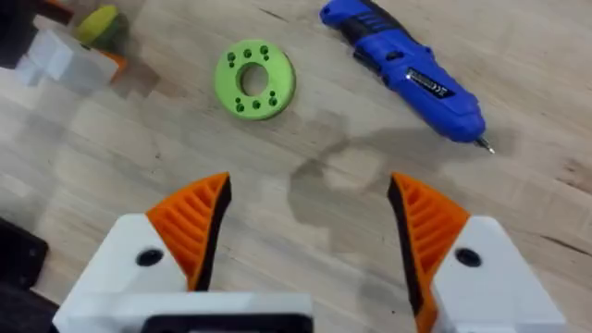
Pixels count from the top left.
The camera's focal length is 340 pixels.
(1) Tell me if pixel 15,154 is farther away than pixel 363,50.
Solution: Yes.
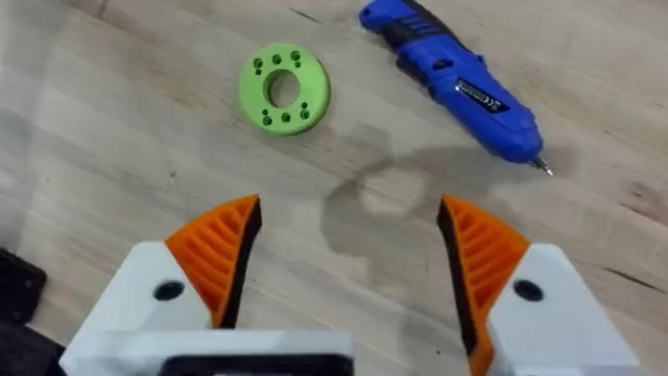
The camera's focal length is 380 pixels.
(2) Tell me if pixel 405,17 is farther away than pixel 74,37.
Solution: No.
